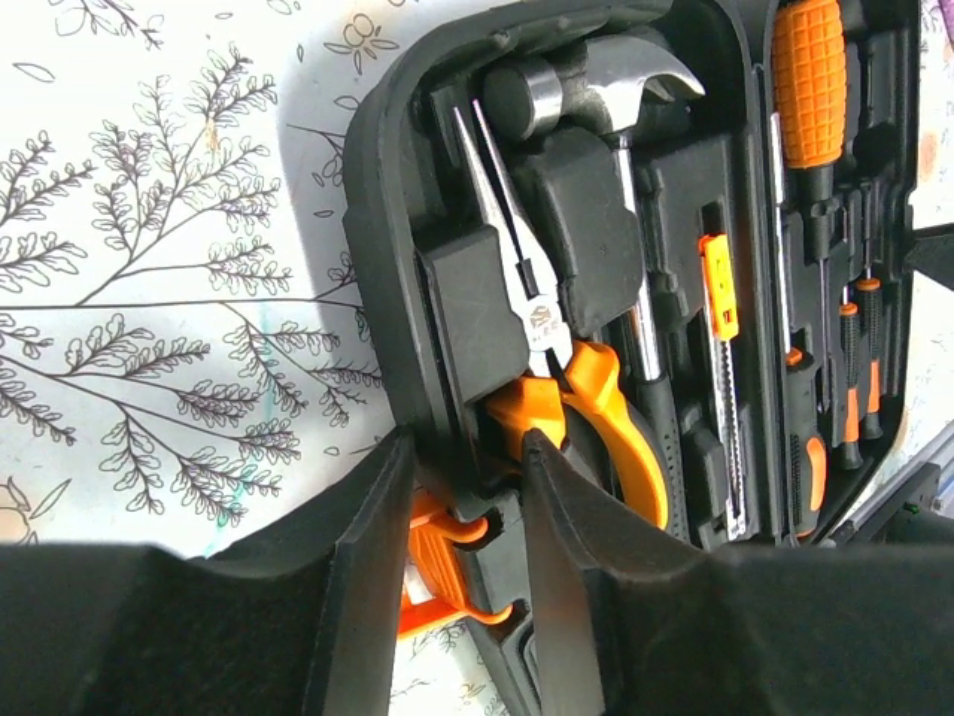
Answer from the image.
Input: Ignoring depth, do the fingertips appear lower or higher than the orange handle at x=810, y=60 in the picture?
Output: lower
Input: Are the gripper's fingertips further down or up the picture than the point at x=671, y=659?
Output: up
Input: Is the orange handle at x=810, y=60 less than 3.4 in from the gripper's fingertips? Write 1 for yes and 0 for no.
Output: 0
